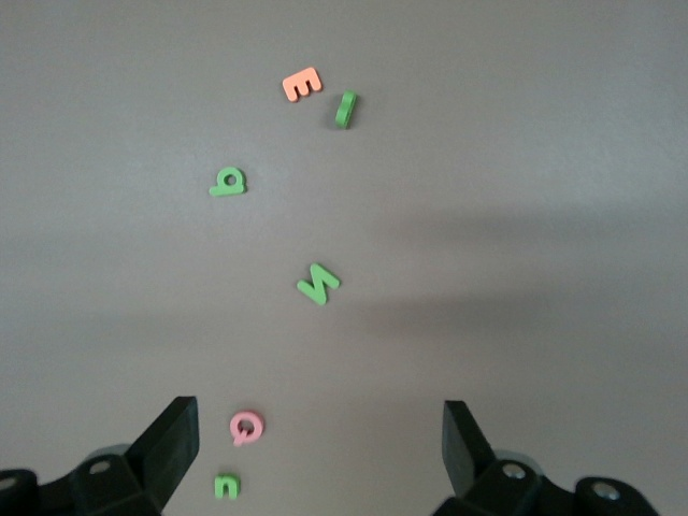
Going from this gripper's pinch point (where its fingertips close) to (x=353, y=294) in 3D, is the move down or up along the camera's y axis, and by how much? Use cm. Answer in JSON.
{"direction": "up", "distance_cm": 3.2}

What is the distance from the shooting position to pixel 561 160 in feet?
1.237

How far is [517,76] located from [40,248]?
47.9cm

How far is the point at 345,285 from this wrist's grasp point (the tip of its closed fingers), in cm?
24.0

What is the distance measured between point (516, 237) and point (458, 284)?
0.069m

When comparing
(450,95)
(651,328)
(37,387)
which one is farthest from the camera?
(37,387)

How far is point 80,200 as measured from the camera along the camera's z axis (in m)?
0.397

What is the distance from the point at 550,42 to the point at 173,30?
33.5 cm

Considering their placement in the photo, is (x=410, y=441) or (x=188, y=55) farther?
(x=410, y=441)

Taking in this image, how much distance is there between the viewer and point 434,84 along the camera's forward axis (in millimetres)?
371

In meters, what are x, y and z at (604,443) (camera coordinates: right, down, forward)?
(0.260, 0.183, 0.417)

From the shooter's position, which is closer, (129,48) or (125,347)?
(129,48)

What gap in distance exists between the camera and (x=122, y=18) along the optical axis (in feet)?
1.217

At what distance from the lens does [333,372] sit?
41.4cm

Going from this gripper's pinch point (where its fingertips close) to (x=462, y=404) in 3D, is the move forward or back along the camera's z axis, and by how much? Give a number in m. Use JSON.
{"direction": "back", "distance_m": 0.019}

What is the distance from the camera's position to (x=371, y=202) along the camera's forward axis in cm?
38.9

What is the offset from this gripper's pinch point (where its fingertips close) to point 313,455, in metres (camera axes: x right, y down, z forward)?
(-0.025, 0.137, 0.265)

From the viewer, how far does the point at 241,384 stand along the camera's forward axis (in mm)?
420

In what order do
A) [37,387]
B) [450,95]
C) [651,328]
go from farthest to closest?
[37,387]
[651,328]
[450,95]

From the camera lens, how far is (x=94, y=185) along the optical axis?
0.394 m

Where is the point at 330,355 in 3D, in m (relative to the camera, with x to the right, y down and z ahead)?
(-0.017, 0.092, 0.412)

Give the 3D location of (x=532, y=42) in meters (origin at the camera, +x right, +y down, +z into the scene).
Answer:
(0.163, -0.194, 0.363)

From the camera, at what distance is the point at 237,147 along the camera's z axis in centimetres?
38.5

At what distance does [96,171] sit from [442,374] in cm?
38.7

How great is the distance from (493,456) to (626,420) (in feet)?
1.291

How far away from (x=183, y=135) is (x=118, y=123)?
0.203 feet

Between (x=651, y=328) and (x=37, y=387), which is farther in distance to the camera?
(x=37, y=387)
